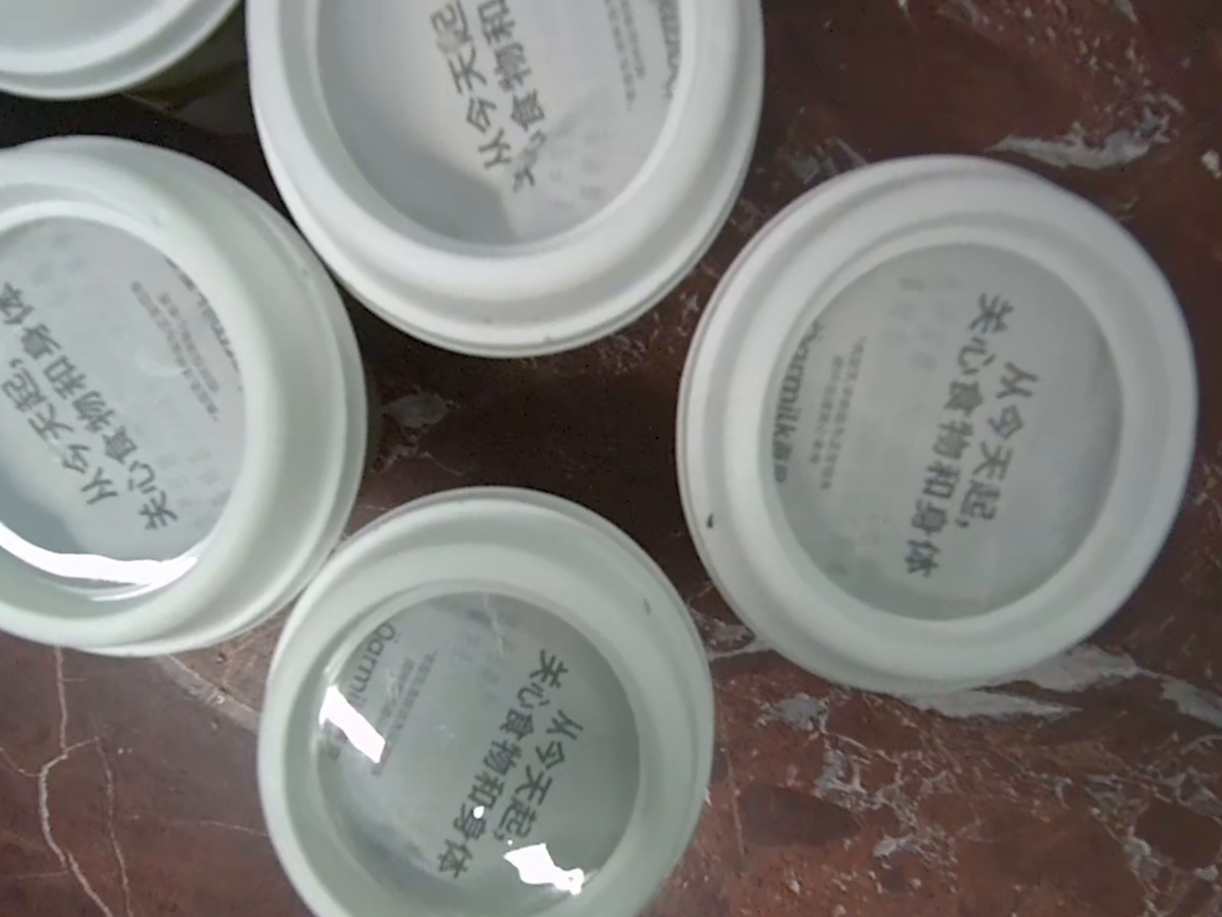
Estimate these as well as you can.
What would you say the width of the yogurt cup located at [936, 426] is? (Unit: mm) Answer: 69 millimeters
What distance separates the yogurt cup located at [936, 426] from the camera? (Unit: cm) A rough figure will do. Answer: 13 centimeters
